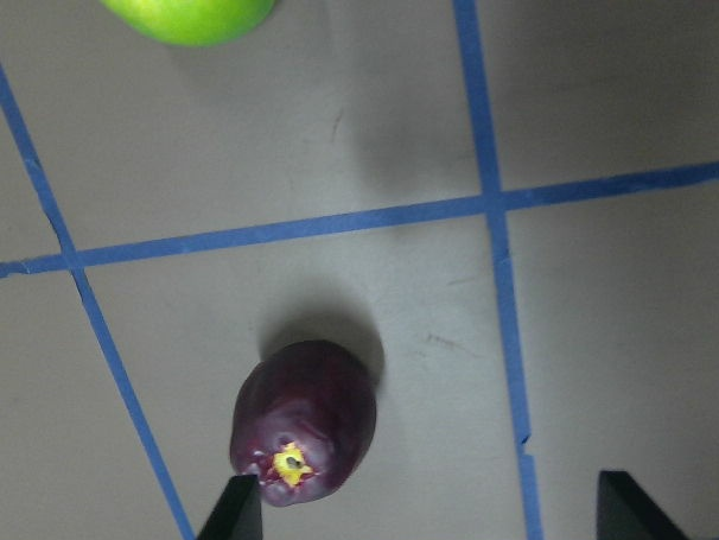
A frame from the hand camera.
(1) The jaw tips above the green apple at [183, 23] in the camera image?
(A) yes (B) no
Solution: (B) no
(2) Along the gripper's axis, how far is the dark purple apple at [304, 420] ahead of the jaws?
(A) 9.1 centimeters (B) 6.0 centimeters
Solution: (A) 9.1 centimeters
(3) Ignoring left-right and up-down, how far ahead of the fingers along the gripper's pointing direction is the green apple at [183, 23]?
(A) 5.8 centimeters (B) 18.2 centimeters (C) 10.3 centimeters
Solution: (A) 5.8 centimeters
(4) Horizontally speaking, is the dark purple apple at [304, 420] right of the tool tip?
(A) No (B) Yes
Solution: (A) No
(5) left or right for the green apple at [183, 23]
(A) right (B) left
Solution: (B) left
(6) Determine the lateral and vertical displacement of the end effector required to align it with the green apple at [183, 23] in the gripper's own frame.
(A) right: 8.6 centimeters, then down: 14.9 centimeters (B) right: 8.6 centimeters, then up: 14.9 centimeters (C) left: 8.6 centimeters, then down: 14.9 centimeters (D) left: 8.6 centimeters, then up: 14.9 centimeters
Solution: (D) left: 8.6 centimeters, then up: 14.9 centimeters
